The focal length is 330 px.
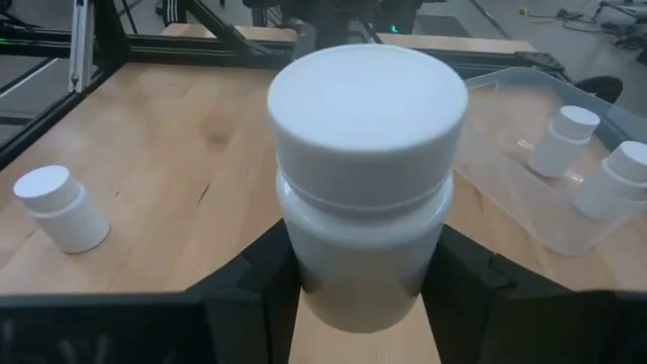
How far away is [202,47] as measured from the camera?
570 millimetres

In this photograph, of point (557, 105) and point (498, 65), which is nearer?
point (557, 105)

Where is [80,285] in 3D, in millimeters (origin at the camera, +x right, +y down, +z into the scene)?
(-195, 81, 263)

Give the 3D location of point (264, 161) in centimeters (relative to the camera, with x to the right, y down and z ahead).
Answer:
(-6.8, -2.8, 38.3)

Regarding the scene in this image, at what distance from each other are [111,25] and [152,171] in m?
0.326

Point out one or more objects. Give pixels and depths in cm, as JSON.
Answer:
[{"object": "cap", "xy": [368, 101], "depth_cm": 5.9}]

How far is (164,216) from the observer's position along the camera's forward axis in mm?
317

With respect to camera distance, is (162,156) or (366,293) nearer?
(366,293)

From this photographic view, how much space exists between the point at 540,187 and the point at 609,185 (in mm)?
74

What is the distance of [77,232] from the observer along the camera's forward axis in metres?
0.271

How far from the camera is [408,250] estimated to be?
0.068 metres

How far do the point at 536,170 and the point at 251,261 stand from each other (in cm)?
40.2

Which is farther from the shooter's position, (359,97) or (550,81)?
(550,81)

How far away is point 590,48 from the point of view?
9.736ft

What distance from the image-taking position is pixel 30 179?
0.251 meters

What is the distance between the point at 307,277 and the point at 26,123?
507 mm

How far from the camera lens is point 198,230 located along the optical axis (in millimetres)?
307

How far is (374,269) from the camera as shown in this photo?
70mm
